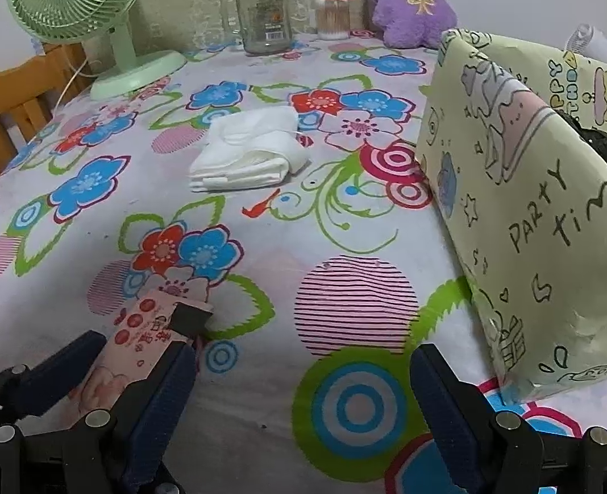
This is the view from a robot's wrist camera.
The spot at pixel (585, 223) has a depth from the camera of 2.6 in.
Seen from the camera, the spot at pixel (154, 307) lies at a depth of 6.2 in.
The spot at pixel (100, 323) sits 6.3 in from the camera.
